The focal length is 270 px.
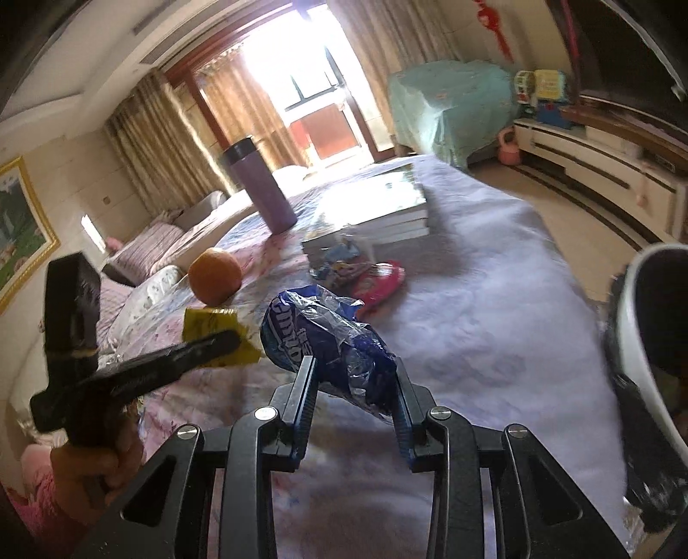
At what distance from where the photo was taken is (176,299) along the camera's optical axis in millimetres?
478

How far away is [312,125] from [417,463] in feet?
11.803

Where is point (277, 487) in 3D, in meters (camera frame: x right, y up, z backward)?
(-0.045, -0.124, -0.134)

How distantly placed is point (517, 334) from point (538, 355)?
2.1 cm

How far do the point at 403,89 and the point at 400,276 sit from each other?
197.9cm

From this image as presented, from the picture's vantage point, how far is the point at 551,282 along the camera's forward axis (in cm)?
15.1

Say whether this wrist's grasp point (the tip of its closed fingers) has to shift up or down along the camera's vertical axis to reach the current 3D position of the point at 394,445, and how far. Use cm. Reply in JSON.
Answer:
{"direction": "down", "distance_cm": 4.7}

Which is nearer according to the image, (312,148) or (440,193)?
(440,193)

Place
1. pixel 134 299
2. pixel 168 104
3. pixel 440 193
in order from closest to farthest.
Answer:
1. pixel 440 193
2. pixel 134 299
3. pixel 168 104

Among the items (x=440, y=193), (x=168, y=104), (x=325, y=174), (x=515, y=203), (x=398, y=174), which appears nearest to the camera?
(x=515, y=203)

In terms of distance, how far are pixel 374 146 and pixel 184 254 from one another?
1864 millimetres

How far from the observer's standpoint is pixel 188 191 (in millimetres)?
2026

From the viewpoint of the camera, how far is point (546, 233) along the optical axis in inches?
7.67

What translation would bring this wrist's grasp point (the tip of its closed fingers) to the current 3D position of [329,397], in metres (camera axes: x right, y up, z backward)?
(-0.014, -0.033, -0.042)

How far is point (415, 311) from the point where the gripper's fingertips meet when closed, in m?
0.085

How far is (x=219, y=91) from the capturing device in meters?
2.257

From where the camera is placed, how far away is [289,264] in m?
0.352

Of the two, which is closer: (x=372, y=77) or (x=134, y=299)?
(x=134, y=299)

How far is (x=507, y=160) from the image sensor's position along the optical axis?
4.171 ft

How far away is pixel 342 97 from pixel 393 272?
2.488 m

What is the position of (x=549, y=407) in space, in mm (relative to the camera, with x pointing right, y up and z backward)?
(106, -60, -101)

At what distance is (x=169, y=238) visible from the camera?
71.64 inches

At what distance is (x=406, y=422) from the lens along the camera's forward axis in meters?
0.075

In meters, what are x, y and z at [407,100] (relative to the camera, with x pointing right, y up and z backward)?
(0.430, 1.407, -1.515)

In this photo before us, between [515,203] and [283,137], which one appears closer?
[515,203]

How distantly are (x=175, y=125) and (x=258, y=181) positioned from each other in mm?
2216

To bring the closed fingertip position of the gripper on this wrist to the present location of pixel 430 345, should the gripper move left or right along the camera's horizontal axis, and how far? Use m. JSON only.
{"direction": "right", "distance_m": 0.053}
